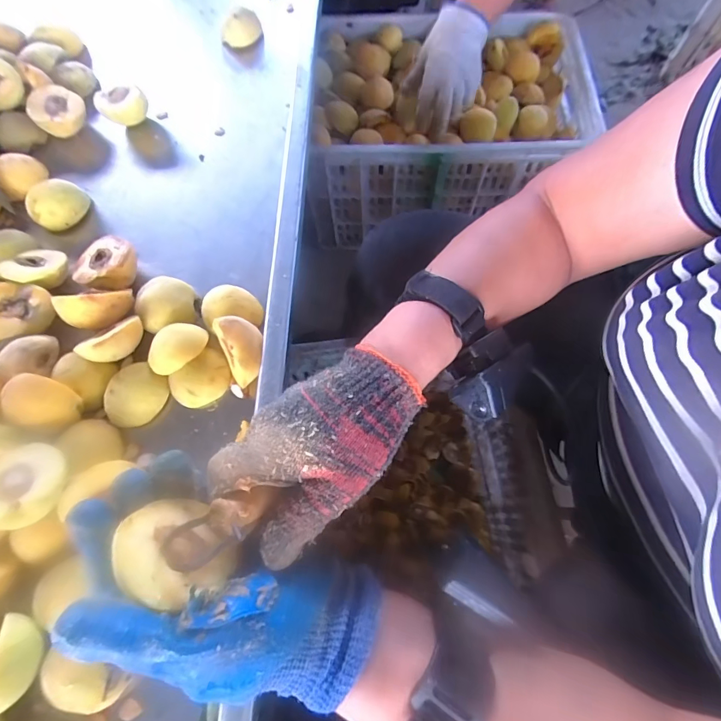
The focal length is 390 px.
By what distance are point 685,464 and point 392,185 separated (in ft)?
2.102

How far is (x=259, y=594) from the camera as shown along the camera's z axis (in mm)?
191

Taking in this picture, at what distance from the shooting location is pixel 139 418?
14.29 inches

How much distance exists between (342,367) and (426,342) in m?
0.053

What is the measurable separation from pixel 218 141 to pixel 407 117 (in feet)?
1.178

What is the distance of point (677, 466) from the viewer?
24.7 cm

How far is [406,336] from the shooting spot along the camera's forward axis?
0.239 m

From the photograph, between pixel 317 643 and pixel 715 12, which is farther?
pixel 715 12

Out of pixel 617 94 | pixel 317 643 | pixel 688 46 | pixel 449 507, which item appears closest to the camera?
pixel 317 643

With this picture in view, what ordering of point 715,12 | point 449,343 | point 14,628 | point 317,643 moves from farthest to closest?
point 715,12
point 14,628
point 449,343
point 317,643

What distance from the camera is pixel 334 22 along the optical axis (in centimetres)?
74.9

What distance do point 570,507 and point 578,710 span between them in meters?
0.229

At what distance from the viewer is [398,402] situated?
0.731 feet

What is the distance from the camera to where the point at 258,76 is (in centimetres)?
54.8

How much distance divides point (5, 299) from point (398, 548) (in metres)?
0.576

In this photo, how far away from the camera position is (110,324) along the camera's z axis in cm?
38.3

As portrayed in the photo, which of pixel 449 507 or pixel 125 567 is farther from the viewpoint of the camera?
pixel 449 507

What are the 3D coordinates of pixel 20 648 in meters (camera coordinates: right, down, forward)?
(-0.239, 0.203, 0.277)

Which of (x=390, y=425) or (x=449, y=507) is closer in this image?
(x=390, y=425)

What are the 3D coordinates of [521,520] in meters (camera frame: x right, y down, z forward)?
(0.211, 0.209, 0.515)

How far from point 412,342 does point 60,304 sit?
342 millimetres

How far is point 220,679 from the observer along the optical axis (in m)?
0.172

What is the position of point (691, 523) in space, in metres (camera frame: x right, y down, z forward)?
(0.203, 0.100, 0.242)
